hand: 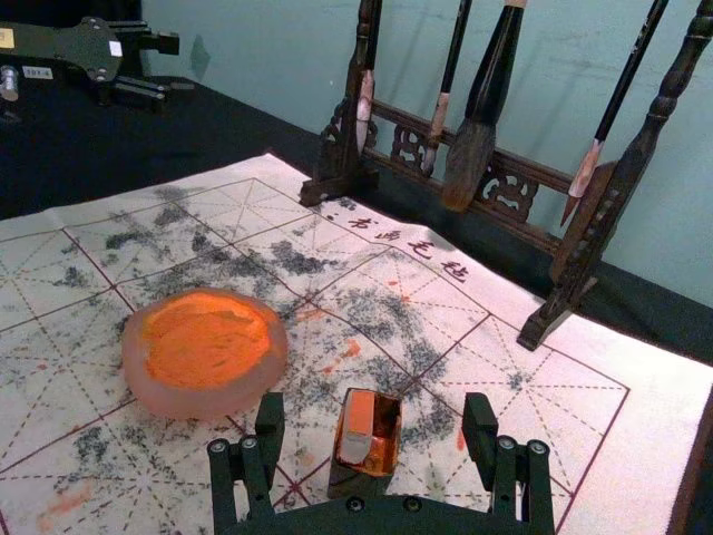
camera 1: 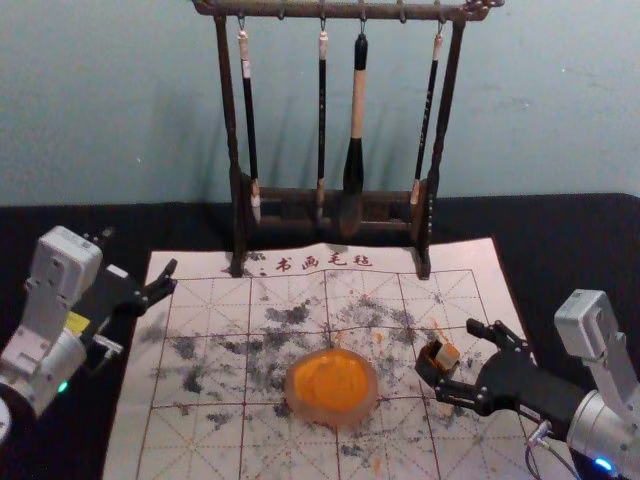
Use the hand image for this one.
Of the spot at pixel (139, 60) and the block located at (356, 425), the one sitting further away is the spot at pixel (139, 60).
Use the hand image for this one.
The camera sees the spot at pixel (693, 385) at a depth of 11.1 inches.
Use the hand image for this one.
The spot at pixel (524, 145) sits 17.1 inches from the camera.
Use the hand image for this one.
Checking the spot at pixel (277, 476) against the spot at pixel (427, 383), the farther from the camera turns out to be the spot at pixel (427, 383).
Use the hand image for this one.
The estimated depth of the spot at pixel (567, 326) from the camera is 12.9 inches.
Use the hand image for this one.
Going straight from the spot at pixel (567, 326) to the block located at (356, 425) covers 9.0 inches.
